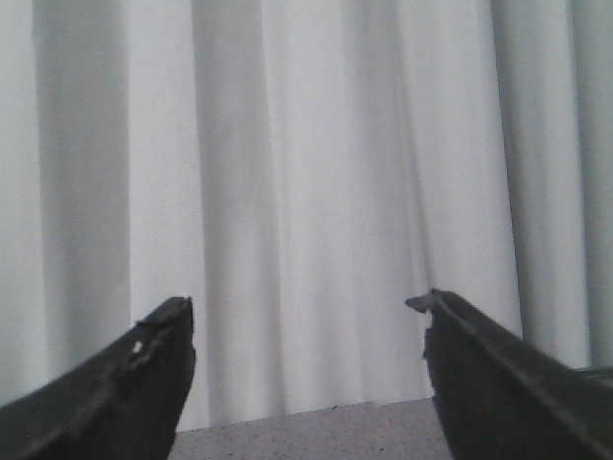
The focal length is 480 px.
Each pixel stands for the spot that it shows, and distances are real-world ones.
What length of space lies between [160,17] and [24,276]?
33.4 cm

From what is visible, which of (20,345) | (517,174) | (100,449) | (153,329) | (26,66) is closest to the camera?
(100,449)

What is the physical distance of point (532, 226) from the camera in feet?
2.129

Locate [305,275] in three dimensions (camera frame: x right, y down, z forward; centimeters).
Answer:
(-0.2, 5.7, 60.4)

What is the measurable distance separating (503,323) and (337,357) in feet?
0.721

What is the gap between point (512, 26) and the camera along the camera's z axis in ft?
2.076

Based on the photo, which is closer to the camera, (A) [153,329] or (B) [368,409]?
(A) [153,329]

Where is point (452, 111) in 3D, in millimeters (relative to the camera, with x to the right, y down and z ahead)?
(184, -149, 607)

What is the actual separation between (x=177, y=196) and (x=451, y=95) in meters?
0.360

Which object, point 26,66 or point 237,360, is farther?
point 237,360

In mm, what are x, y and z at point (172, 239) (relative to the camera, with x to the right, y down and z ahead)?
(-159, 11, 578)

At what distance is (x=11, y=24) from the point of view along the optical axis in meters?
0.522

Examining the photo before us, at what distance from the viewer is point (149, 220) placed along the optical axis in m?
0.577

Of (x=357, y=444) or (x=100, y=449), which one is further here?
(x=357, y=444)

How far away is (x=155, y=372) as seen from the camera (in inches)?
3.53

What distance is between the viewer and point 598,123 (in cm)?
64.9

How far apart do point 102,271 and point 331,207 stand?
11.27 inches

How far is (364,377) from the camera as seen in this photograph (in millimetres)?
630

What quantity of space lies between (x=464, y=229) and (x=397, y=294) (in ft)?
0.395

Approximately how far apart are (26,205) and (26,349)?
0.552 ft

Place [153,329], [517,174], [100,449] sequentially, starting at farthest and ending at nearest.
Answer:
[517,174] → [153,329] → [100,449]

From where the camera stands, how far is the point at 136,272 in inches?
23.05

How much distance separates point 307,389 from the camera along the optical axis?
62.4 centimetres
